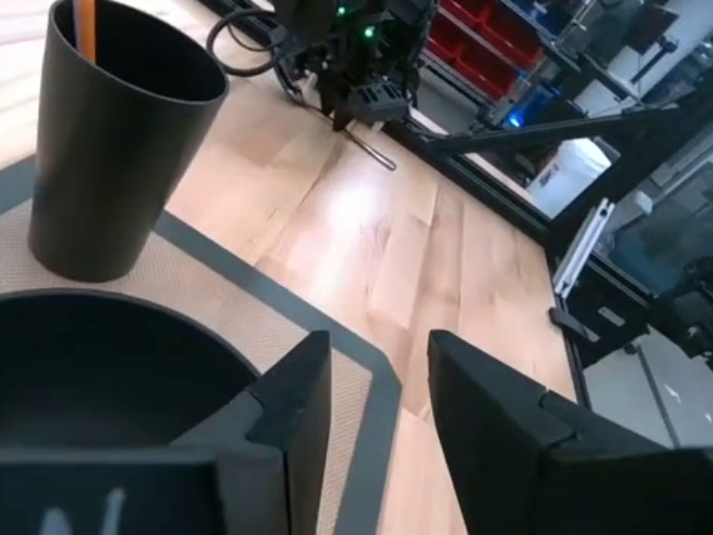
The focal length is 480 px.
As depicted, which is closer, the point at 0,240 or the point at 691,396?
the point at 0,240

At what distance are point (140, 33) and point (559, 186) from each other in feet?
10.11

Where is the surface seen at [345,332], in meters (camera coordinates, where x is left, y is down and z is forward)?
(0.009, 0.048, 0.358)

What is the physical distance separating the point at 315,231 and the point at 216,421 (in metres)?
0.36

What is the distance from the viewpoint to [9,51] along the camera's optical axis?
0.36m

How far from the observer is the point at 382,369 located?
0.35 metres

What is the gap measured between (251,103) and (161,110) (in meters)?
0.34

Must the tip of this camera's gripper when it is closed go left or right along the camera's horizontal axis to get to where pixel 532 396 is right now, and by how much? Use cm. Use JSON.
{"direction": "right", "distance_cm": 2.0}

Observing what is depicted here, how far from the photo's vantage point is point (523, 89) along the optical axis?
3777 mm

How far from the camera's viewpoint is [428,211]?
1.900 feet

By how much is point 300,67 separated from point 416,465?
46.8cm

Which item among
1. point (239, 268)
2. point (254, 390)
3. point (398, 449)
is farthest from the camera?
point (239, 268)

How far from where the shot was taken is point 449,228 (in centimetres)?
58.2

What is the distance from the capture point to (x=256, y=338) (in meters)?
0.31

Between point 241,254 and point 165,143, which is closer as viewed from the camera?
point 165,143

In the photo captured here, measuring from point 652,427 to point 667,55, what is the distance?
104.18 inches

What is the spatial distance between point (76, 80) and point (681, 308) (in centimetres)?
83.2

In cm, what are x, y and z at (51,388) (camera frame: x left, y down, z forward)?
(12.0, 4.8, 18.4)

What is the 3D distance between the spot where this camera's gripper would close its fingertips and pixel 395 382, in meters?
0.25

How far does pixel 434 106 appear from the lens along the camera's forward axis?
144.14 inches

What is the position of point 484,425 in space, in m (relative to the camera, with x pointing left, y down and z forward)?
(-0.020, 0.025, 0.075)

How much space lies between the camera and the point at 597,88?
348.0cm

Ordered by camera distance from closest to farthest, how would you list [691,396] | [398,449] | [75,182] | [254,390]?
[254,390], [75,182], [398,449], [691,396]

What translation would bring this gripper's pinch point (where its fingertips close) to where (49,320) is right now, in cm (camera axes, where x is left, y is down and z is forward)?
(12.0, -0.1, 6.3)

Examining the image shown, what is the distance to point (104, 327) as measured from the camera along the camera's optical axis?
7.28 inches

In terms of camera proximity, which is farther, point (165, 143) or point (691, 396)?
point (691, 396)

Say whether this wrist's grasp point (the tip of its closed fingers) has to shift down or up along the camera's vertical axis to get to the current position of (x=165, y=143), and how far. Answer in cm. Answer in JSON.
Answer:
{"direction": "up", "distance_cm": 7.5}
